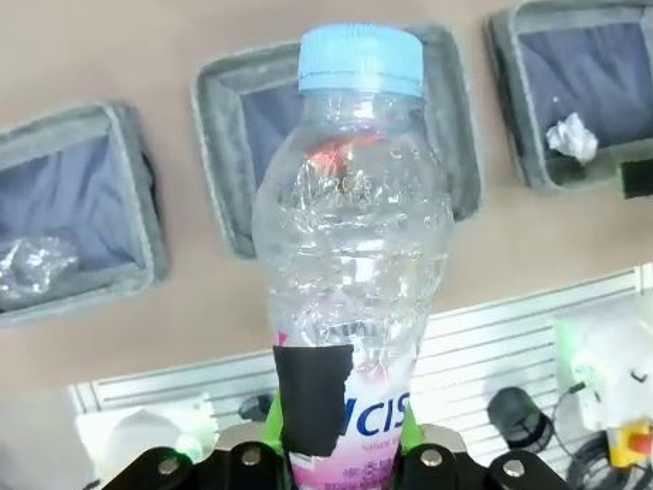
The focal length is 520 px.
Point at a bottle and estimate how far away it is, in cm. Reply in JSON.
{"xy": [351, 213], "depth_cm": 10.3}
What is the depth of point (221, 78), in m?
0.556
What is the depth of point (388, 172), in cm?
10.4
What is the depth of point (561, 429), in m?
0.825
